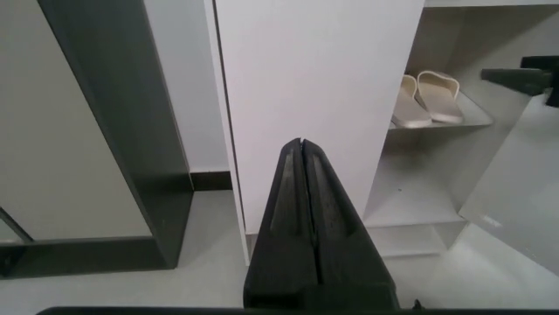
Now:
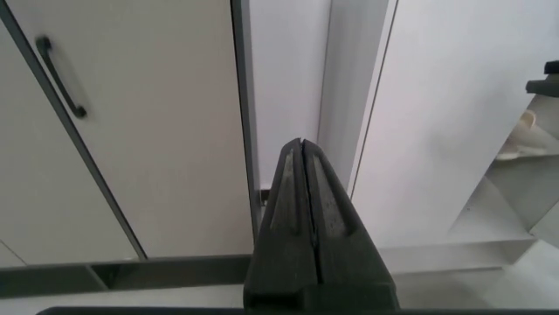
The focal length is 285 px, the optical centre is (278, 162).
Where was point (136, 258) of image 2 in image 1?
[19, 241]
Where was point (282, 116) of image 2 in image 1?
[194, 90]
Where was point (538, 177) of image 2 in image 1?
[466, 152]
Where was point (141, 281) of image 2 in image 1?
[44, 267]
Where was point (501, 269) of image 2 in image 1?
[438, 255]
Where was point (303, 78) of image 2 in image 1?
[206, 46]
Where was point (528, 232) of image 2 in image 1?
[458, 213]
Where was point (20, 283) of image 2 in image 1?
out of view
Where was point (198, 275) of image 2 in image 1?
[105, 260]
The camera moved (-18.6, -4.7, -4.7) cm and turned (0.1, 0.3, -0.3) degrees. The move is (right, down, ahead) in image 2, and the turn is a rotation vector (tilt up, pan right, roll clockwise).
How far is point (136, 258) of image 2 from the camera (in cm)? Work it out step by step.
Match in image 1: (19, 241)
Lens distortion: small
Corrected for the turn = (19, 241) rotated by (-0.1, -0.3, 0.3) degrees = (16, 241)
Parallax in x = 16 - 136 = -120 px
Pixels from centre = 16 - 278 = -262 px
Depth = (focal length · move right - pixels from centre · move ahead) / parallax = (285 · (-18.6) - (-262) · (-4.7)) / (-120) = (-5301 - 1231.4) / (-120) = -6532.4 / (-120) = 54.4 cm
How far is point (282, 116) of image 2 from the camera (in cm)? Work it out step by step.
Match in image 1: (194, 90)
Lens distortion: small
Corrected for the turn = (194, 90) rotated by (-0.1, -0.3, 0.3) degrees = (193, 90)
Parallax in x = 193 - 282 = -89 px
Pixels from centre = 193 - 278 = -85 px
Depth = (focal length · move right - pixels from centre · move ahead) / parallax = (285 · (-18.6) - (-85) · (-4.7)) / (-89) = (-5301 - 399.5) / (-89) = -5700.5 / (-89) = 64.1 cm
